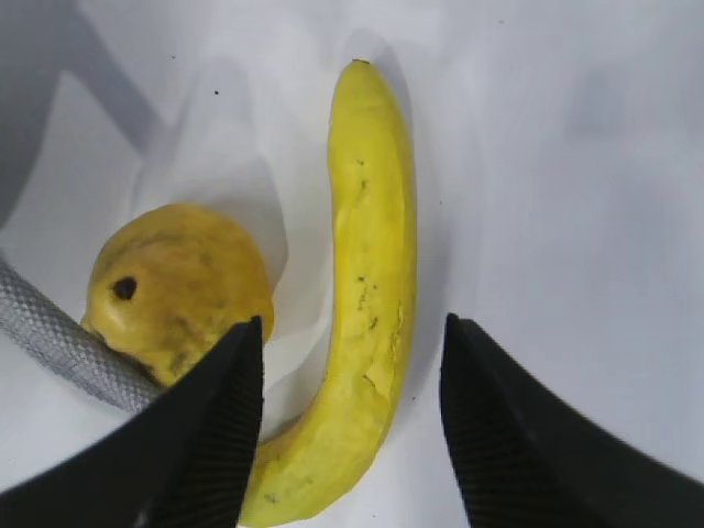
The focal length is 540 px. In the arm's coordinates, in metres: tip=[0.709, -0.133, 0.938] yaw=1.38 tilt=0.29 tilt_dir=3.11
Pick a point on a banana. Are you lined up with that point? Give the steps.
Banana: pixel (311, 464)
Where the gripper would land: (355, 277)
Offset right in the image ≈ -0.018 m
Offset up in the image ≈ -0.077 m
Image right, in the arm's axes = (cos(yaw), sin(yaw)) = (cos(1.38), sin(1.38)) = (0.190, 0.982)
Image up, in the arm's axes = (-sin(yaw), cos(yaw)) = (-0.982, 0.190)
Move = offset right * image right + offset up * image up = -0.018 * (0.190, 0.982) + (-0.077) * (-0.982, 0.190) = (0.072, -0.032) m
Goal = tip + move = (0.709, -0.133) + (0.072, -0.032) = (0.781, -0.165) m
Length of the move = sqrt(0.072^2 + (-0.032)^2) = 0.079 m
Lined up (within 0.02 m)? 0.079 >= 0.02, so no
